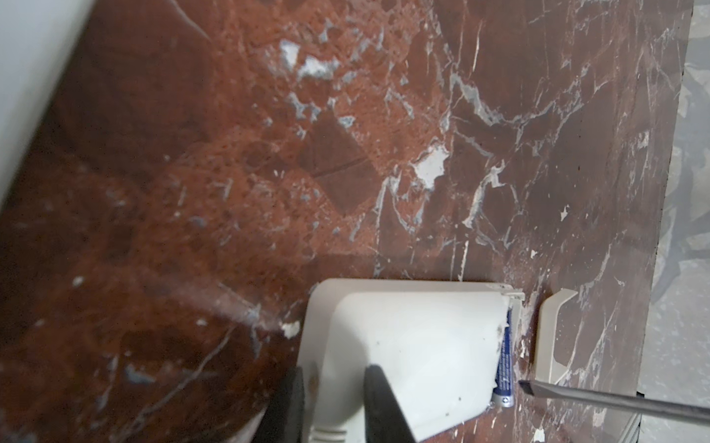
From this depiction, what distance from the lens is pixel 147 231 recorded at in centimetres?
7.0

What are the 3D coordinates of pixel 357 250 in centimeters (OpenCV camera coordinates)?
(0.0, 0.9, 11.3)

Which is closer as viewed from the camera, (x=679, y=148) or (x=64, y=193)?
(x=64, y=193)

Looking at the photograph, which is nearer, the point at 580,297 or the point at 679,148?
the point at 580,297

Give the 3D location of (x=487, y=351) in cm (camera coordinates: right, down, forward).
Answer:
(5.4, 4.9, 14.5)

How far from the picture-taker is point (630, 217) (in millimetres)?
378

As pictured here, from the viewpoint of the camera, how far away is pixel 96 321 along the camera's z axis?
0.07 meters

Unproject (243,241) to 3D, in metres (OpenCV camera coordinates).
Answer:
(-0.029, 0.005, 0.085)

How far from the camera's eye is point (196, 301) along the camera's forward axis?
80mm

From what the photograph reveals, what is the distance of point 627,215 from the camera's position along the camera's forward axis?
0.37 meters

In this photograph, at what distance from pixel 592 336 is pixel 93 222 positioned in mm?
398

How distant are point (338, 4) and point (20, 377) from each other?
10.9 cm

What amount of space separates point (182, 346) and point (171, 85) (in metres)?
0.06

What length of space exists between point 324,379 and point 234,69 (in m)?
0.08

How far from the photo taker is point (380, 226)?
11.9 cm

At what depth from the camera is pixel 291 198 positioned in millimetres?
93

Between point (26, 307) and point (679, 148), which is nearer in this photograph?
point (26, 307)

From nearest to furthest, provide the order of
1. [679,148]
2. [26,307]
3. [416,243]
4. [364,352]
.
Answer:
[26,307]
[364,352]
[416,243]
[679,148]

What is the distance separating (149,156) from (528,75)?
184mm

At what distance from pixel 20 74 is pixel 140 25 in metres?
0.03

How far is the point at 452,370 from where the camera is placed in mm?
129

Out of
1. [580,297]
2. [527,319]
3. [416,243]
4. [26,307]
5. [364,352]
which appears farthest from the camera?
[580,297]

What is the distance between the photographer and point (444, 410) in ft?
0.42
